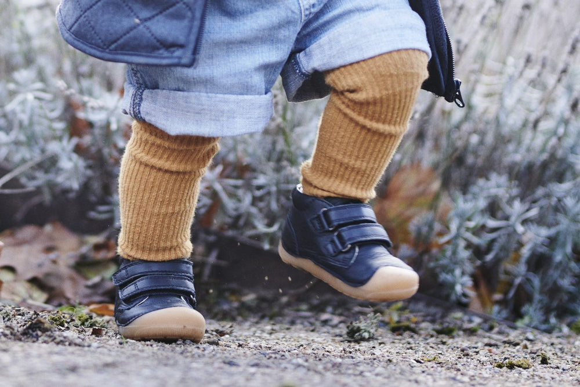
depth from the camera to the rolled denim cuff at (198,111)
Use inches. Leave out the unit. 30.2
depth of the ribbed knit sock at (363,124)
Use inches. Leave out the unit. 31.6
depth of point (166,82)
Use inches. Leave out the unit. 30.6
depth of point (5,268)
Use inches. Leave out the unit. 42.5
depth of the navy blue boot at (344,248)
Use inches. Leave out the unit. 31.6
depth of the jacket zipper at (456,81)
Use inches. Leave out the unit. 33.4
